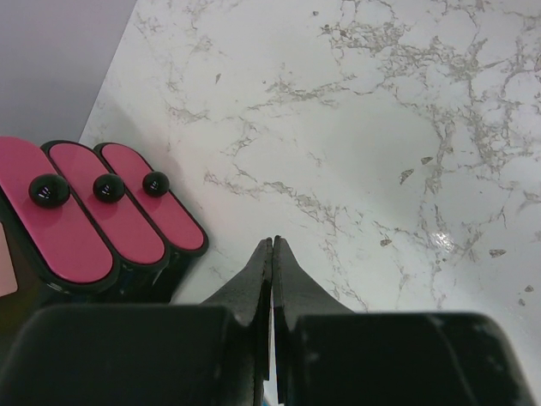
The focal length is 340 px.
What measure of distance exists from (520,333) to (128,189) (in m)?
0.394

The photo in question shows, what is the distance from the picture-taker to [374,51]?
0.943ft

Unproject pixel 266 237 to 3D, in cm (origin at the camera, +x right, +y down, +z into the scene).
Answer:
(-0.5, 3.7, 36.5)

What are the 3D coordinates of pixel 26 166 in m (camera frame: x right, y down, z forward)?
(-0.227, -0.034, 0.313)

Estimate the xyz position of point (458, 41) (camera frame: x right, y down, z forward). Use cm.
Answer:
(14.5, -12.5, 25.5)

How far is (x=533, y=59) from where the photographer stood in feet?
0.763

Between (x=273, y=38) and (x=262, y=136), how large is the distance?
0.097 metres

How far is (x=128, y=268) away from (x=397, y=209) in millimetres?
245

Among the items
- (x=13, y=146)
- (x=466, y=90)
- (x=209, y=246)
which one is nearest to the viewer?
(x=466, y=90)

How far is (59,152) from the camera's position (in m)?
0.360

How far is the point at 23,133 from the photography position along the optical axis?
17.92 inches

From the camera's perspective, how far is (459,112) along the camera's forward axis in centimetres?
25.9

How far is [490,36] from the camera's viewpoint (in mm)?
244

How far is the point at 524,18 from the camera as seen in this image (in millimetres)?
233

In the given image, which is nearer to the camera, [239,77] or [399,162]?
[399,162]

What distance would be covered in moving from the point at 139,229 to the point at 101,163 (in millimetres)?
102

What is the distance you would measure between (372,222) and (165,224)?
0.219 meters

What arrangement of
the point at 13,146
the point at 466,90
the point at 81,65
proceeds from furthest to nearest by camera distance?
the point at 81,65
the point at 13,146
the point at 466,90

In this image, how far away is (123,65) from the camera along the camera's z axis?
45.3 centimetres

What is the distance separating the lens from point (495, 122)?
0.813 ft

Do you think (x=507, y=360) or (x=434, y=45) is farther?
(x=434, y=45)

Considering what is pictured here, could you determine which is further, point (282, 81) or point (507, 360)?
point (282, 81)

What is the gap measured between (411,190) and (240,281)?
230 mm
